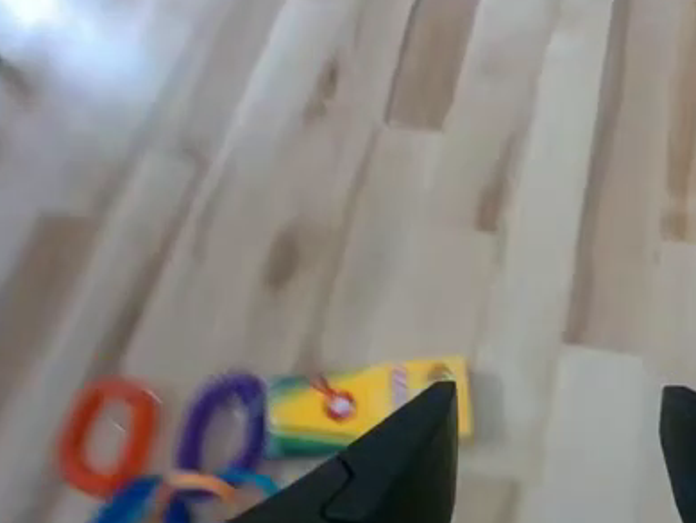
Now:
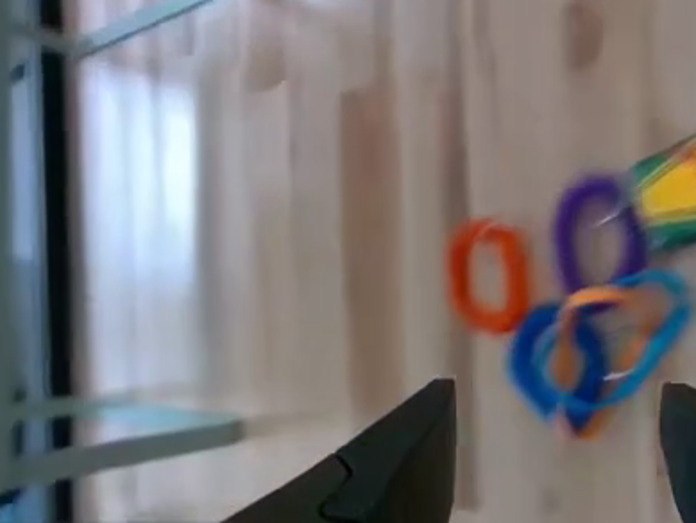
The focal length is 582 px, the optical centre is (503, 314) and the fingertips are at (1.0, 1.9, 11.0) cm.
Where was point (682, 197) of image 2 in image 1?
[303, 418]
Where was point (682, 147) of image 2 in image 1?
[320, 378]
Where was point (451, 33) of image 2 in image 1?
[178, 212]
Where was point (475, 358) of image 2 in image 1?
[55, 516]
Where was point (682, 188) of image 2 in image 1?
[306, 411]
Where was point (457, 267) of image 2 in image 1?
[81, 417]
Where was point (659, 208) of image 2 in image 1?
[282, 421]
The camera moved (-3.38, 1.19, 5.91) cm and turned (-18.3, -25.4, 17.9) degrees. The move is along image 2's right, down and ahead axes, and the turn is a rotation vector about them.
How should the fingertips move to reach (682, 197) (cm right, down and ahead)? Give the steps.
Same point in image 1: (303, 418)
Lens distortion: small
Corrected for the turn = (303, 418) rotated by (18.3, 25.4, -17.9) degrees = (578, 244)
Disparity in x = 578 - 682 = -104 px
Pixels from centre = 578 - 503 = 75 px
Depth = (focal length * move right - pixels from centre * move ahead) / disparity = (582 * (-3.38) - 75 * 5.91) / (-104) = (-1967.16 - 443.25) / (-104) = -2410.41 / (-104) = 23.2 cm
Right of the camera = (x - centre x) * depth / focal length = (682 - 503) * 23.2 / 582 = 7.1 cm
Down from the camera = (y - centre y) * depth / focal length = (197 - 314) * 23.2 / 582 = -4.7 cm
From the fingertips = (right, down, depth) - fingertips = (7.1, -4.7, 23.2) - (1.0, 1.9, 11.0) = (6.1, -6.6, 12.2) cm
Between the fingers? no
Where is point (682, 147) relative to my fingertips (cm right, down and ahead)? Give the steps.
Same point in image 1: (320, 378)
Lens distortion: small
Corrected for the turn = (320, 378) rotated by (18.3, 25.4, -17.9) degrees = (580, 203)
Disparity in x = 580 - 682 = -102 px
Pixels from centre = 580 - 503 = 77 px
Depth = (focal length * move right - pixels from centre * move ahead) / disparity = (582 * (-3.38) - 77 * 5.91) / (-102) = (-1967.16 - 455.07) / (-102) = -2422.23 / (-102) = 23.7 cm
Right of the camera = (x - centre x) * depth / focal length = (682 - 503) * 23.7 / 582 = 7.3 cm
Down from the camera = (y - centre y) * depth / focal length = (147 - 314) * 23.7 / 582 = -6.8 cm
From the fingertips = (right, down, depth) - fingertips = (7.3, -6.8, 23.7) - (1.0, 1.9, 11.0) = (6.3, -8.7, 12.7) cm
Between the fingers? no
